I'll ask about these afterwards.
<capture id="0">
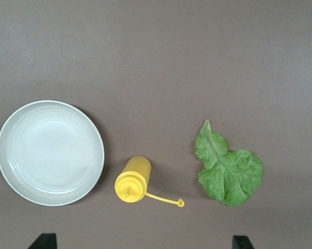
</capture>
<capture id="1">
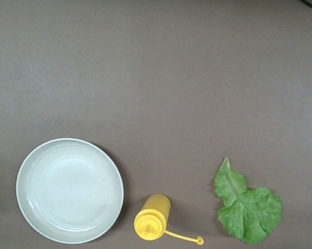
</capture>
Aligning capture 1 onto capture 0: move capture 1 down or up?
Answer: Up.
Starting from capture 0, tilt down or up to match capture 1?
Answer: Up.
